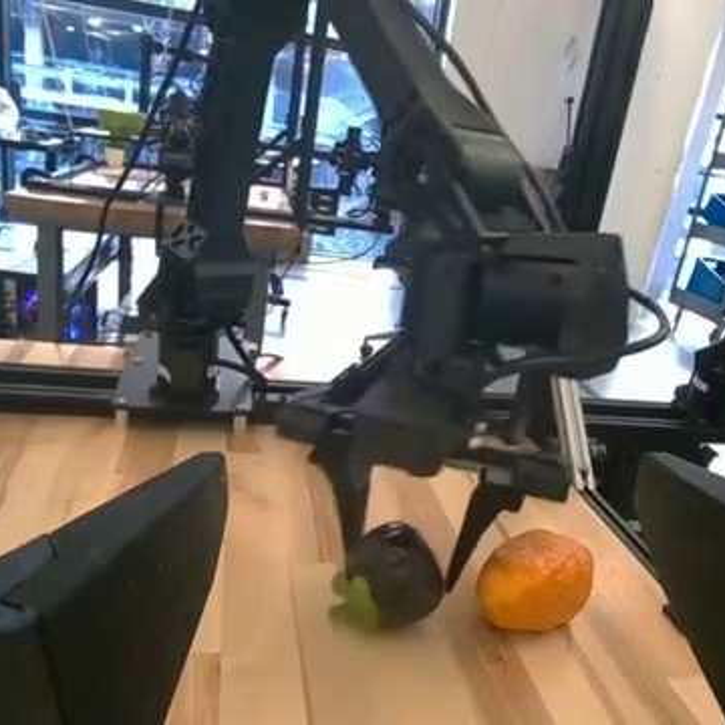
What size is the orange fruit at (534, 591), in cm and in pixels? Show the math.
True size ≈ 6.4 cm
Opposite edges: (534, 528), (534, 633)
Size in the image = 633 − 528 = 105 px
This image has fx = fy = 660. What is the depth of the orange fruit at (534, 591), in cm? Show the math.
Distance from the camera = focal length × true size / size in the image = 660 × 6.4 / 105 = 40.2 cm
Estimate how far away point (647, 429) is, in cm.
74.8
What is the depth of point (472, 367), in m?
0.362
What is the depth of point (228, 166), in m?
0.542
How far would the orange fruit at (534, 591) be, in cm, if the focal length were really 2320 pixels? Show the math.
Distance from the camera = focal length × true size / size in the image = 2320 × 6.4 / 105 = 141.4 cm
